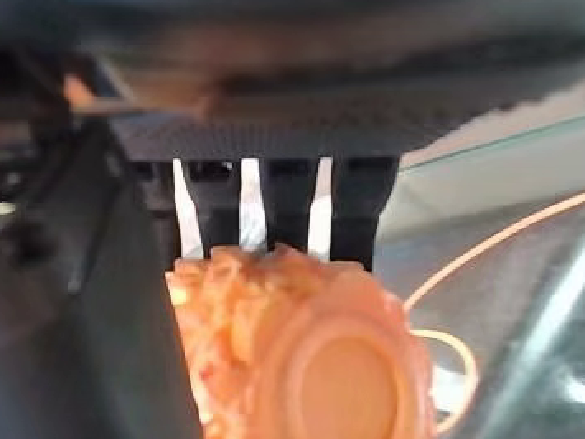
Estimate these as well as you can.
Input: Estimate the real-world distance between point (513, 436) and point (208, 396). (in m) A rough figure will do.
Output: 0.15
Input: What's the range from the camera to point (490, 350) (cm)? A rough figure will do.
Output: 23
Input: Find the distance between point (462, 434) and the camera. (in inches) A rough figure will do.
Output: 8
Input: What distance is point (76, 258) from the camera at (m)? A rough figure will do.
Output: 0.05
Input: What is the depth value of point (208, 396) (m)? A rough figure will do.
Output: 0.10
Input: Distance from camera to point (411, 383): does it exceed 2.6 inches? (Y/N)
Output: Y
